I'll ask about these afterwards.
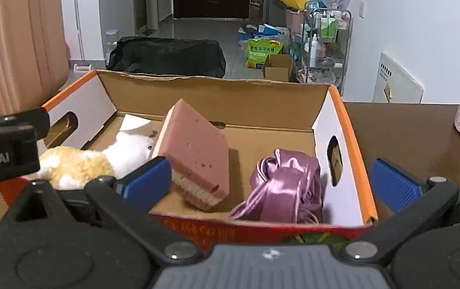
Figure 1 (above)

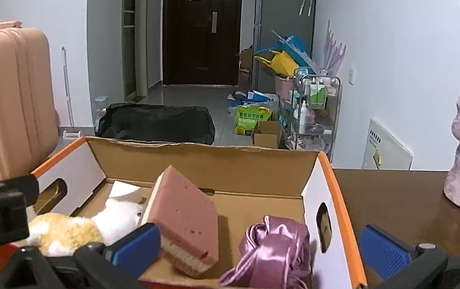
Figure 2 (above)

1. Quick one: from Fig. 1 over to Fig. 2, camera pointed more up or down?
up
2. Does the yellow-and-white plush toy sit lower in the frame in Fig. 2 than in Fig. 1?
yes
